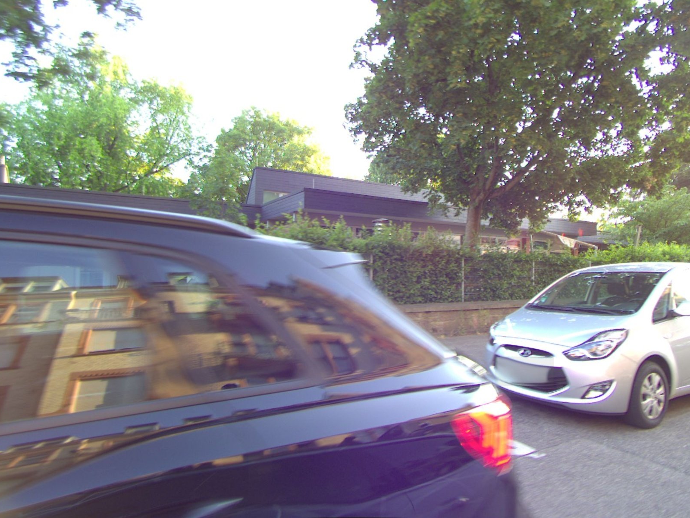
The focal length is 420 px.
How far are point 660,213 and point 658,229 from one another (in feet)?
3.49

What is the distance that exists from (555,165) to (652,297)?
24.2ft

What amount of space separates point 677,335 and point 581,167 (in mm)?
8043

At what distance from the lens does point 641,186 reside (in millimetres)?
13052

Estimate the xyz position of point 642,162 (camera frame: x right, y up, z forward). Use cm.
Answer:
(940, 283, 1239)

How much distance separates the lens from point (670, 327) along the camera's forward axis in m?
4.19

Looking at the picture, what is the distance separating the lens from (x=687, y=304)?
4179 mm

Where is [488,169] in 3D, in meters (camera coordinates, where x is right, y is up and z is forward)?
(3.84, 2.11, 10.26)

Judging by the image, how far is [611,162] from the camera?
1119 centimetres

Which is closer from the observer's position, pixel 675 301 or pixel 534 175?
pixel 675 301

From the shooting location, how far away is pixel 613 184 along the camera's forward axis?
42.3 feet

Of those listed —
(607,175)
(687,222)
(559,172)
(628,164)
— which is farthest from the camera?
(687,222)

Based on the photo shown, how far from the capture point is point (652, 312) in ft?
14.4

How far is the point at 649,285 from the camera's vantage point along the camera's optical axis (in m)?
4.39

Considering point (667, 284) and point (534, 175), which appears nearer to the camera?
point (667, 284)

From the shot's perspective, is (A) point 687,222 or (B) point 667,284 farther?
(A) point 687,222

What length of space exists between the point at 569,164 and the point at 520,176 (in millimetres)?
2589

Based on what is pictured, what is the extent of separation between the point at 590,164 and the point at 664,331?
927 centimetres

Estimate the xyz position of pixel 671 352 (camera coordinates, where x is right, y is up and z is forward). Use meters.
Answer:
(3.47, -0.92, 4.16)

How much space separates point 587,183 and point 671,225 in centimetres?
1366

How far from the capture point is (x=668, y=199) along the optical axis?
2009cm

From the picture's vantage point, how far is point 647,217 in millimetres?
20822

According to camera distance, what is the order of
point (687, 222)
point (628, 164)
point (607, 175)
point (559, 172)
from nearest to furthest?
point (559, 172) → point (607, 175) → point (628, 164) → point (687, 222)
